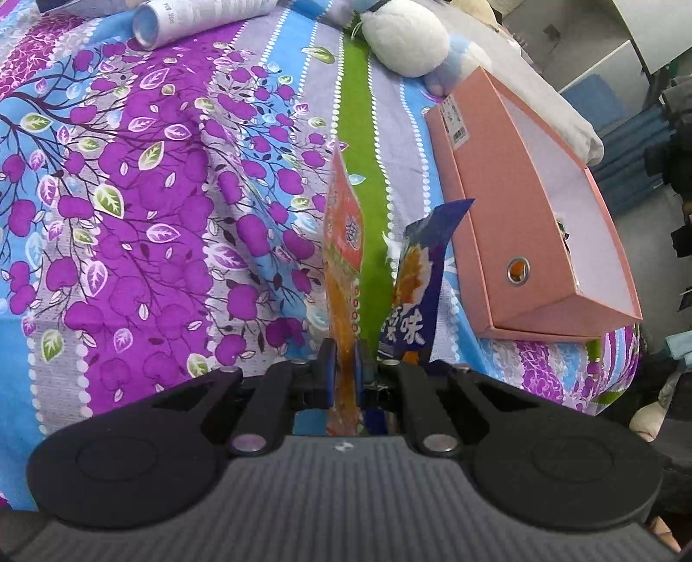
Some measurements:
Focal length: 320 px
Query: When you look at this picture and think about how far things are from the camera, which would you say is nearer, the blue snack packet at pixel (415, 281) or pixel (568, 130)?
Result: blue snack packet at pixel (415, 281)
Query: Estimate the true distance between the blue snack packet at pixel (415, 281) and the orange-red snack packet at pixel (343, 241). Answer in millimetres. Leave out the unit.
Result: 49
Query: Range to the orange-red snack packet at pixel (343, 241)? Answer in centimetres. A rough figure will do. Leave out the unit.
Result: 15
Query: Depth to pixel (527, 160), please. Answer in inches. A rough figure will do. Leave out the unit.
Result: 10
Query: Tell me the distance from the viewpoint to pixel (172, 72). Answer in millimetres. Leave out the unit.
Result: 210
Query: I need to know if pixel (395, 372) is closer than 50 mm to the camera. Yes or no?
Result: No
